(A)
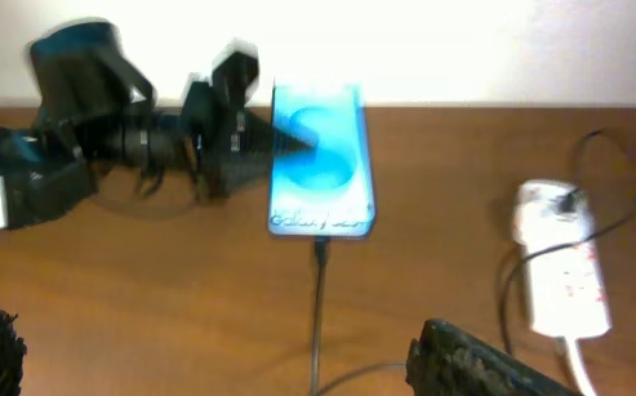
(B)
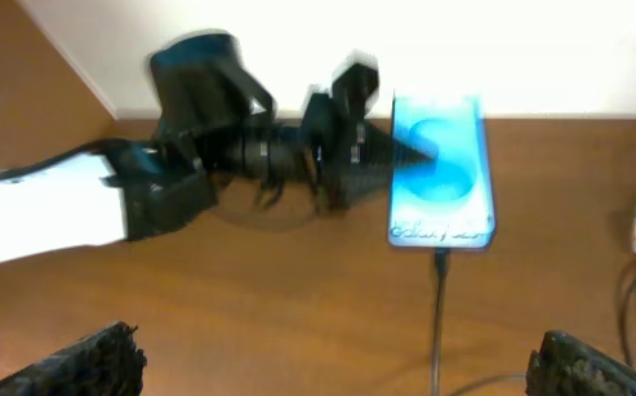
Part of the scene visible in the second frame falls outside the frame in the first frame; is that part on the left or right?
Left.

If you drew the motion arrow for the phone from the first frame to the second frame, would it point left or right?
Right.

